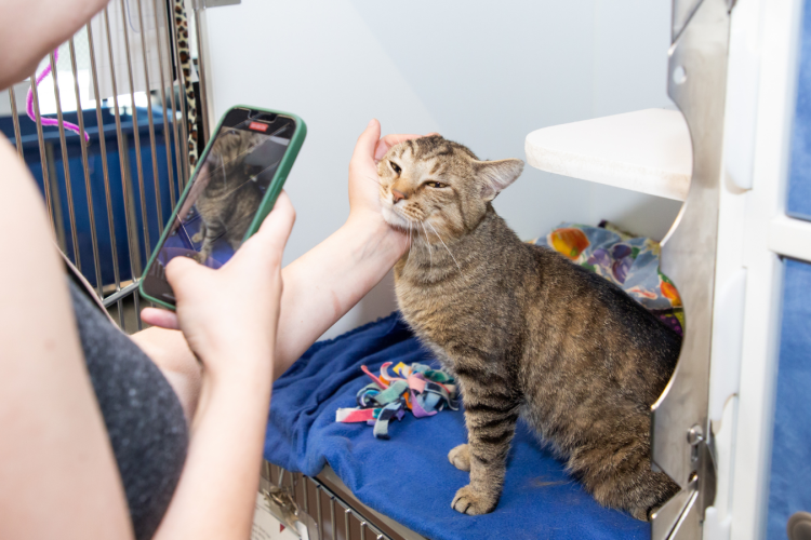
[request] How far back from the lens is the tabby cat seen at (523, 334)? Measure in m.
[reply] 0.816 m.
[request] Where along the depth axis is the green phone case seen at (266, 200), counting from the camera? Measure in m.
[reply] 0.518 m.
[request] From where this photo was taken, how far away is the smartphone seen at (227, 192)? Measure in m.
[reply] 0.567 m.
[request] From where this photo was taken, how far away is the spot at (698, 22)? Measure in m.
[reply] 0.486 m.
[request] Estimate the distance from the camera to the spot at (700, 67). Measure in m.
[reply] 0.492 m.
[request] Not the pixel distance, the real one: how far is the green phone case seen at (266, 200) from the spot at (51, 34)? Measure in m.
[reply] 0.148 m.
